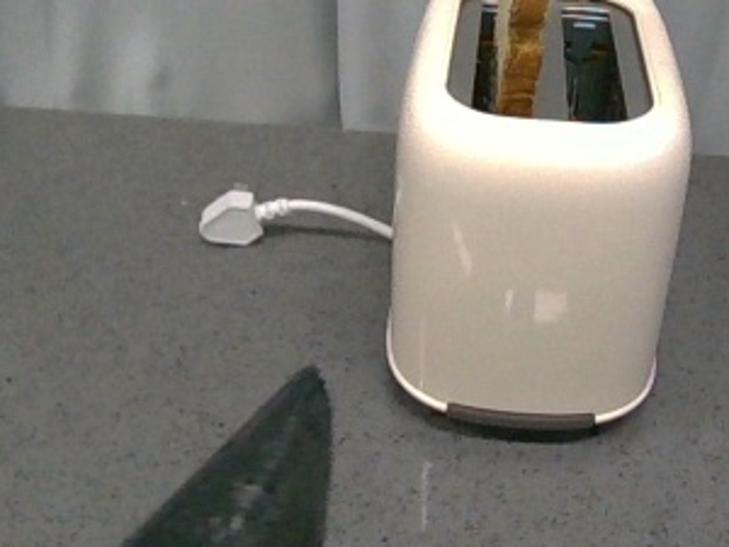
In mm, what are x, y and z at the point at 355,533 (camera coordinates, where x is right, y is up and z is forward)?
(-3, -113, 432)

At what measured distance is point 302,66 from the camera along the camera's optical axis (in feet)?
2.36

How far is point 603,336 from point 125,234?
32.4cm

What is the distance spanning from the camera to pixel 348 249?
0.60 metres

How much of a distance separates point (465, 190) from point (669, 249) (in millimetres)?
99

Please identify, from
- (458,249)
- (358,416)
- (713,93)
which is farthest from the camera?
(713,93)

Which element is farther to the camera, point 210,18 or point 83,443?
point 210,18

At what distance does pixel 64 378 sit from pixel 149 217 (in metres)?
0.15

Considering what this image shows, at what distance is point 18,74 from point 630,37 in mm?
496

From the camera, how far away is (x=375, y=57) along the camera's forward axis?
27.52 inches

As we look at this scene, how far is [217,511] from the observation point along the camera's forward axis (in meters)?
0.08

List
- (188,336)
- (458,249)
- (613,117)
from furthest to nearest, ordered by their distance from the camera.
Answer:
1. (188,336)
2. (613,117)
3. (458,249)

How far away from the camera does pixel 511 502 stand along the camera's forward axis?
44.2cm

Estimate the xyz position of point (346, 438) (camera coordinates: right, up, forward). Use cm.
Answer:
(-0.8, -7.9, 47.7)

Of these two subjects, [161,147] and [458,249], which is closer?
[458,249]

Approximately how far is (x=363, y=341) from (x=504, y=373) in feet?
0.36

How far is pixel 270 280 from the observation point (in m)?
0.58

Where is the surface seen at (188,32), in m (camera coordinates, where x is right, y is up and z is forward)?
(-0.127, 0.176, 0.719)

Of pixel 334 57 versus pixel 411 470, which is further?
pixel 334 57

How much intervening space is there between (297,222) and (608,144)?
28.3 cm

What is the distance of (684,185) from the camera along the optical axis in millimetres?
405

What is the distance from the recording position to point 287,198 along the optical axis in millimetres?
651

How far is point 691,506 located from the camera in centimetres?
43.6
